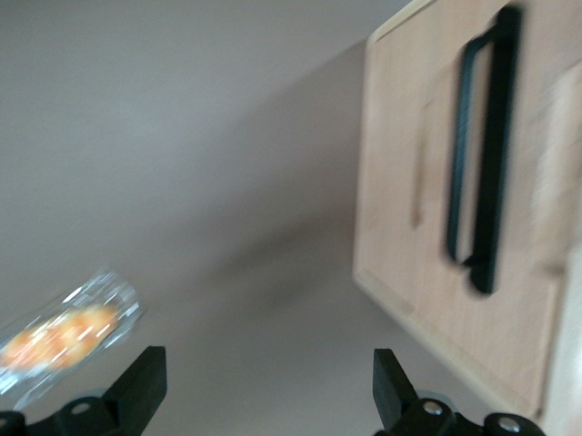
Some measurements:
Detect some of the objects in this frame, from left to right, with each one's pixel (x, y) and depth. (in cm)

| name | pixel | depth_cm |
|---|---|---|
| clear plastic snack package | [39, 349] | 42.3 |
| light wood cabinet | [519, 345] | 24.6 |

